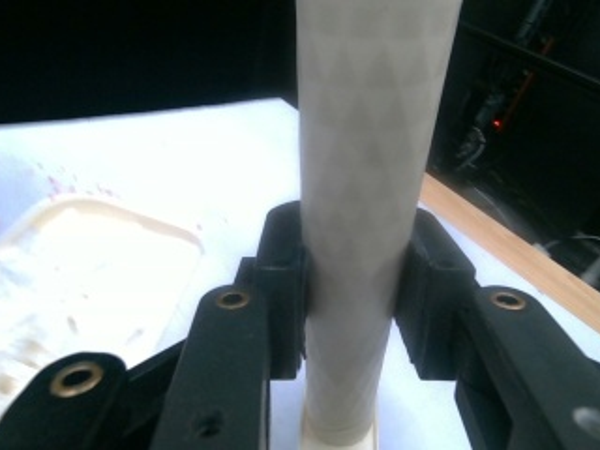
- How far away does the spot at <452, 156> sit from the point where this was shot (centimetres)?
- 178.5 centimetres
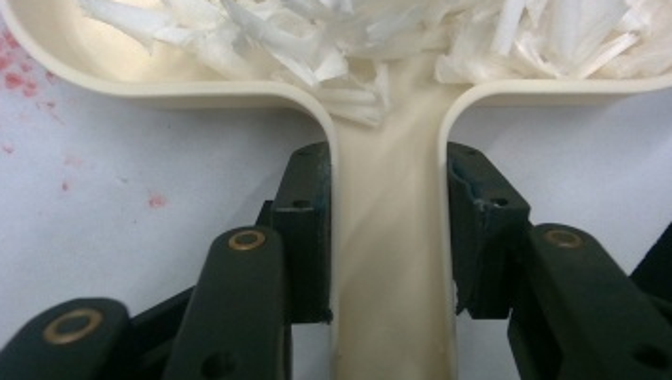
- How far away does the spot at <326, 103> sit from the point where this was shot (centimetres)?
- 9.8 centimetres
